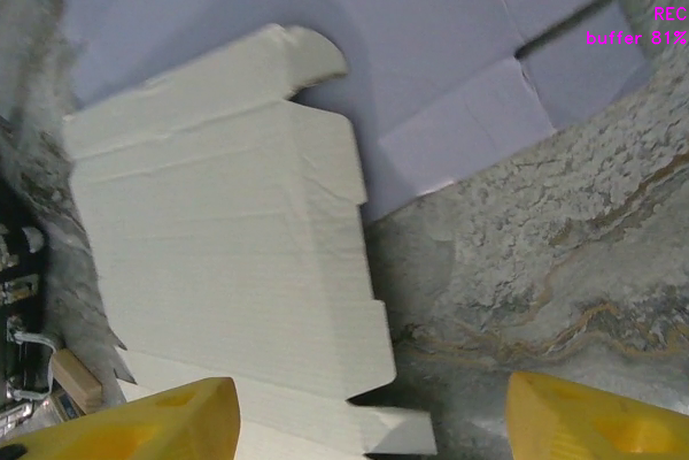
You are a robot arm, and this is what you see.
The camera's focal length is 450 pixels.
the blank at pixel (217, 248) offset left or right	Left: 75 mm.
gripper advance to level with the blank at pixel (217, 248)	127 mm.
